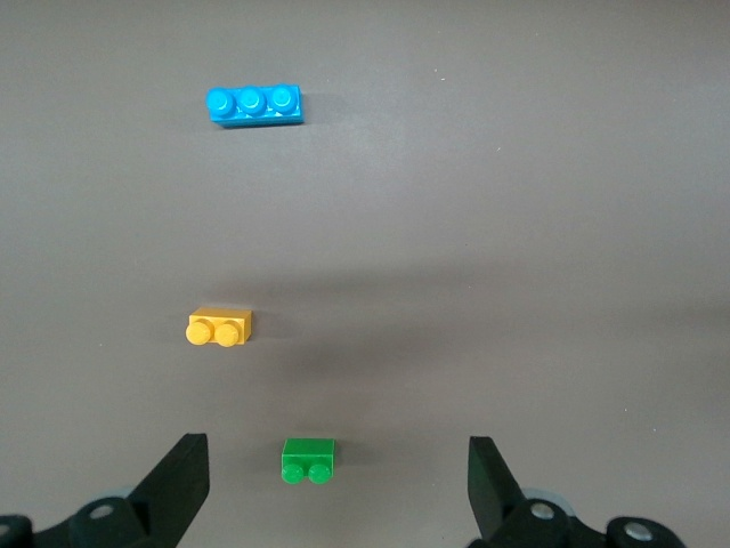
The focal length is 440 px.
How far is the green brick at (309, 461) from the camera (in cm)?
53.5
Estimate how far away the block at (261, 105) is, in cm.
45.4
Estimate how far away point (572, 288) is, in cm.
54.8
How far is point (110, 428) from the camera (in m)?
0.558
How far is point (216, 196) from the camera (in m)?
0.511
